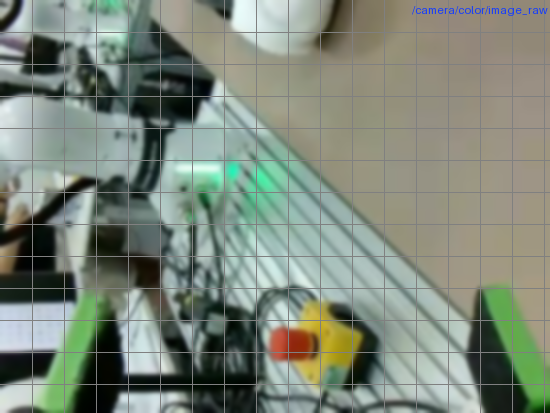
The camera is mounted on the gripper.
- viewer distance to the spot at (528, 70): 33.7 cm
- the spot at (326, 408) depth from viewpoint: 75.3 cm
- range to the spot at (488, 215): 36.0 cm
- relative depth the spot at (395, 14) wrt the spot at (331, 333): -21.2 cm
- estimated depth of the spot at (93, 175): 101.5 cm
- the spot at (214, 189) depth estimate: 106.3 cm
